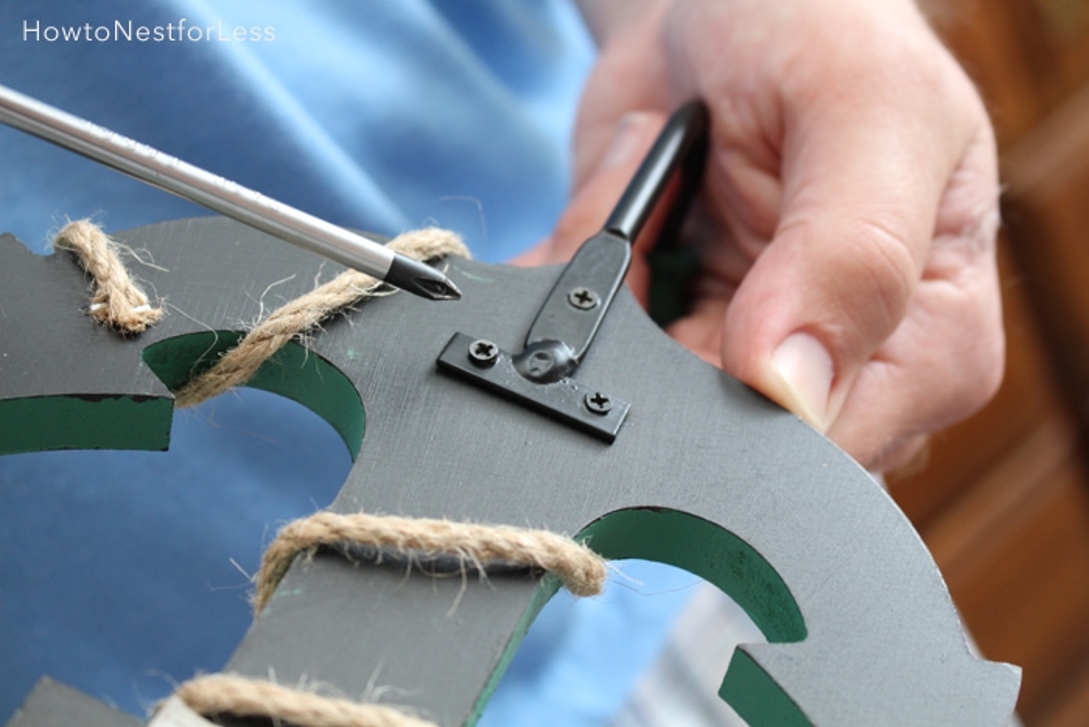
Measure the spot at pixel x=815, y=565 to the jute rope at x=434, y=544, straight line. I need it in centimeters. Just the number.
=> 6.5
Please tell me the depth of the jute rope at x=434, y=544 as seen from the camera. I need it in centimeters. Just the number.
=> 27.4
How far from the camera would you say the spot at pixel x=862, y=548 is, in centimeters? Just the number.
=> 28.9
